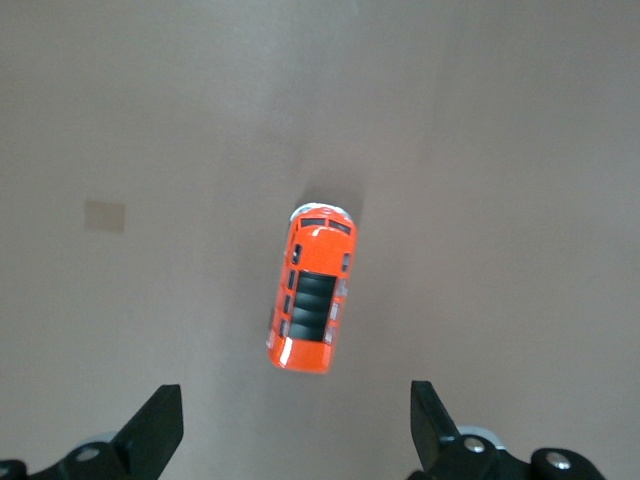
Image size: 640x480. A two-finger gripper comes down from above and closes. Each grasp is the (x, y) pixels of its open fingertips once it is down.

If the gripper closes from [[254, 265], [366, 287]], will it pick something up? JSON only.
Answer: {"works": true}

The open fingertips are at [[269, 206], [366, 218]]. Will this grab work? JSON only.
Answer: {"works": false, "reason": "off_balance"}

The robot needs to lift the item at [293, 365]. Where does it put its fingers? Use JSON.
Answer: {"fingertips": [[265, 274], [354, 288]]}

